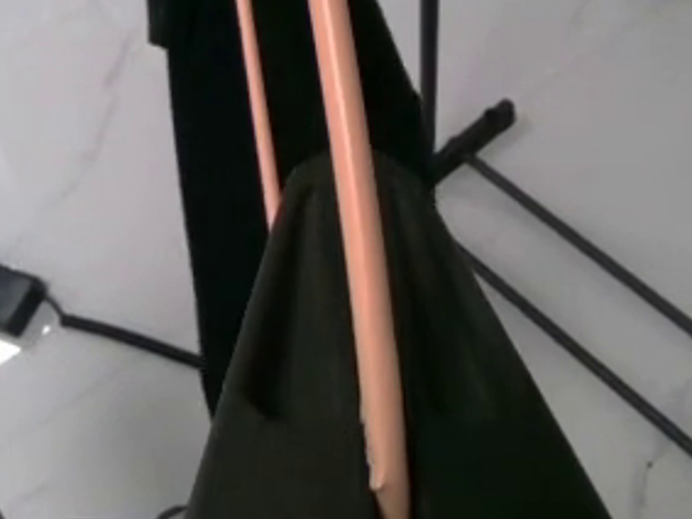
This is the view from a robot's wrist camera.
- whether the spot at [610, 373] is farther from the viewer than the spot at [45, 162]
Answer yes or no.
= No.
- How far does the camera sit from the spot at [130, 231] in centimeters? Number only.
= 134
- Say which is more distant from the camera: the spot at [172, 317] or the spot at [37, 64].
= spot at [37, 64]
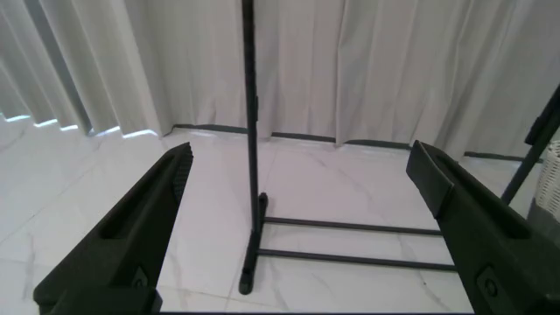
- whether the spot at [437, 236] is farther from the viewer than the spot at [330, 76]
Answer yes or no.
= No.
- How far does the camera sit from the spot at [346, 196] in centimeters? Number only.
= 117
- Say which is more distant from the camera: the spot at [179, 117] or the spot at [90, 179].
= spot at [179, 117]
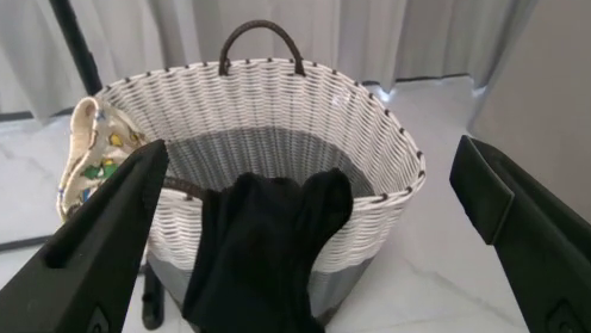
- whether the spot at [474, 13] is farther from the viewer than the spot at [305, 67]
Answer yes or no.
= Yes.
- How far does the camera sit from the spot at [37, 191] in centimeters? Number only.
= 104
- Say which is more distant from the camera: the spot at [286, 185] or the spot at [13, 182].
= spot at [13, 182]
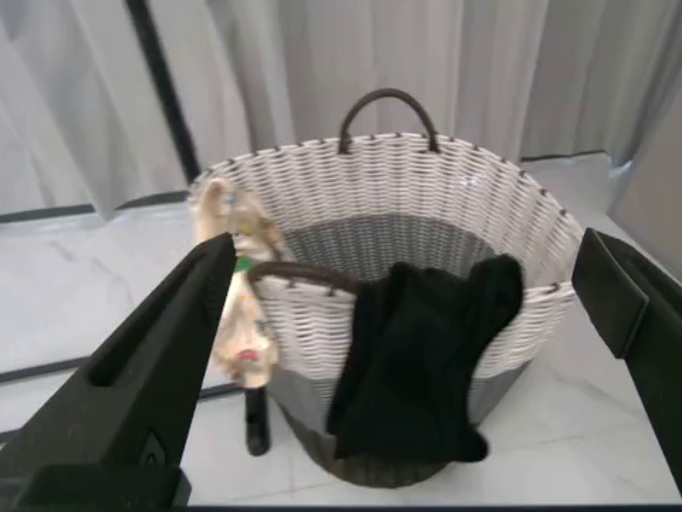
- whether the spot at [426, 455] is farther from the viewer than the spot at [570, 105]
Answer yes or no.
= No.
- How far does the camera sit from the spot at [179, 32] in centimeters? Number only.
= 116
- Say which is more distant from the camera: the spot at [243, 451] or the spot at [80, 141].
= spot at [80, 141]
